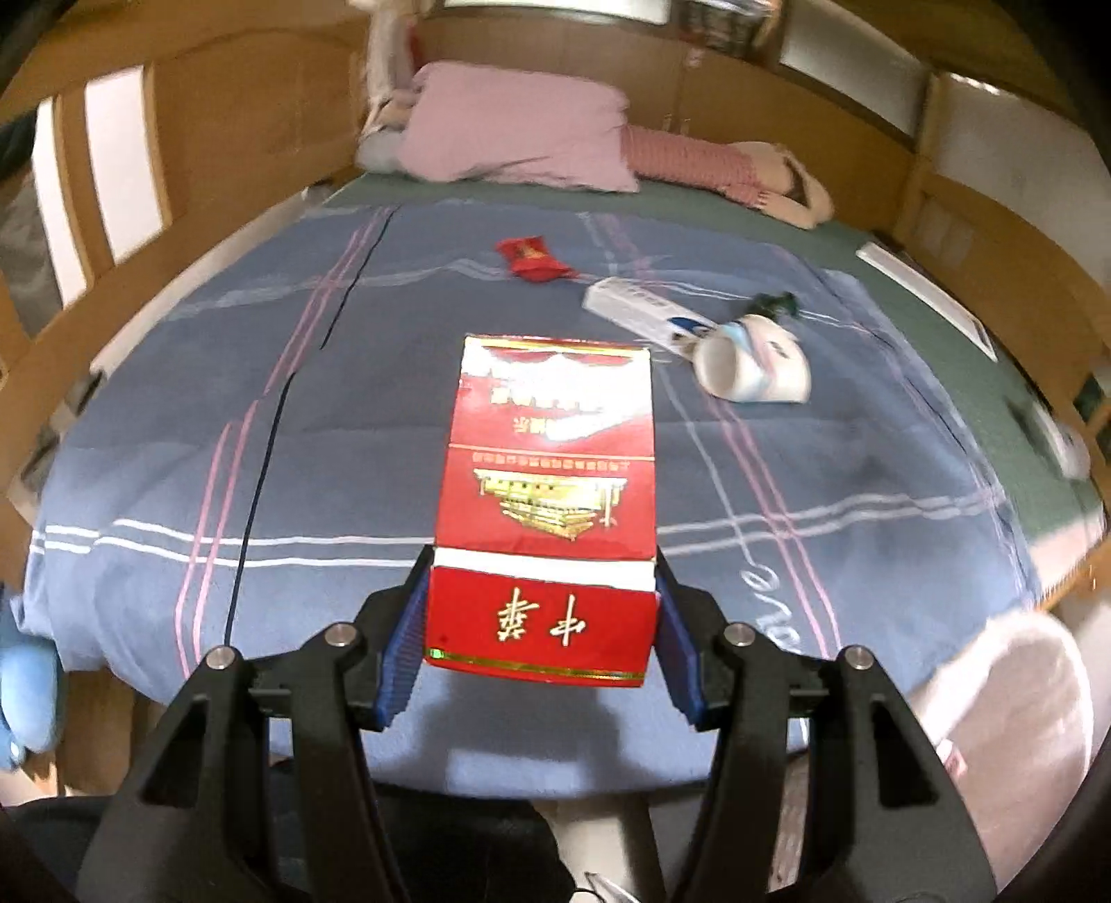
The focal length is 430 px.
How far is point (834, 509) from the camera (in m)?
0.25
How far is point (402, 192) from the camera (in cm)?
64.9
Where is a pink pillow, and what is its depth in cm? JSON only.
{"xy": [491, 123], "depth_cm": 67.8}
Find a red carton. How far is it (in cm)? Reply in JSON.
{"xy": [541, 587], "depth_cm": 10.1}
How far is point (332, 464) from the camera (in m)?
0.24
